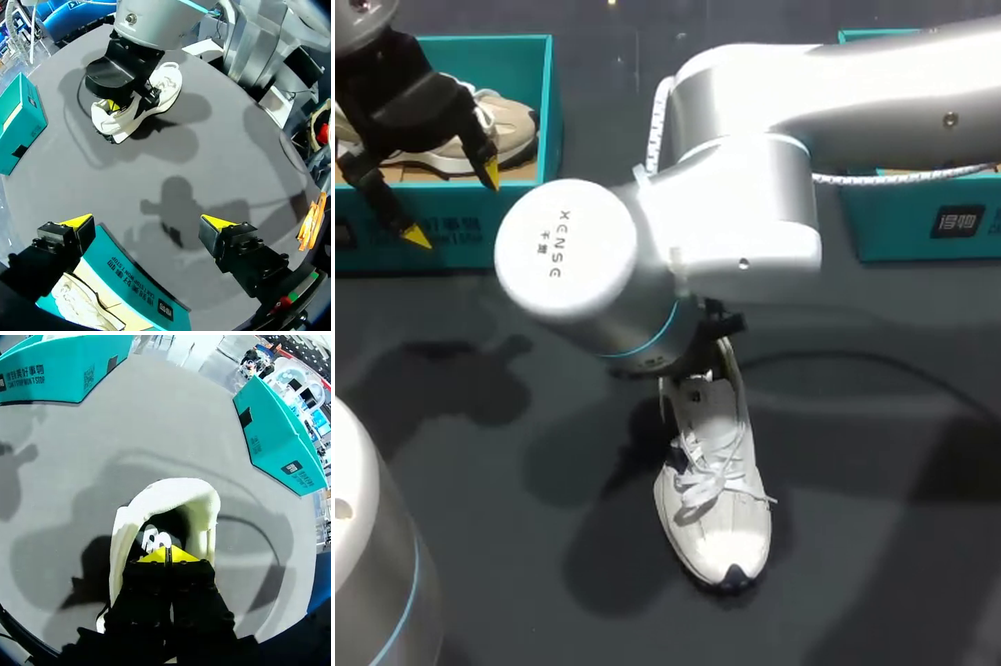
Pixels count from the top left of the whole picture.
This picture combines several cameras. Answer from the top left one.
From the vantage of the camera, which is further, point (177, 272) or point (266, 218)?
point (266, 218)

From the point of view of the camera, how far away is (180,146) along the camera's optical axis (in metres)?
0.37

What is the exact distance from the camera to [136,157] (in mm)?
359

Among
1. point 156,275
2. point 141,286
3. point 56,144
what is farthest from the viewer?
point 56,144

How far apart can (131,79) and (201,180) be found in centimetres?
26.8

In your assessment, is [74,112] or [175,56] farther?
[175,56]

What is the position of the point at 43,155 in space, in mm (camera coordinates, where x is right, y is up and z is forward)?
(-398, 33, 357)

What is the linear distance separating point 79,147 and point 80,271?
36.3cm

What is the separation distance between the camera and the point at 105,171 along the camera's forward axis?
13.75 inches

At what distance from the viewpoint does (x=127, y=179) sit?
0.35m

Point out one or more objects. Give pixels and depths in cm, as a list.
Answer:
- shoe (167, 84): 34.9 cm

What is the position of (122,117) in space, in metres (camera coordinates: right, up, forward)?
(-0.094, 0.106, 0.300)

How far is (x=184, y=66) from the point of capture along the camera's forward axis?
438 millimetres

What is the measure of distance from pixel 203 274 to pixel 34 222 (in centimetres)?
53.1

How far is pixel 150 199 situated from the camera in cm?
33.5

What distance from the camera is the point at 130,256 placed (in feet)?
0.98

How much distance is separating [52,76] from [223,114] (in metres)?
0.77

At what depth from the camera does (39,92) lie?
0.43 m
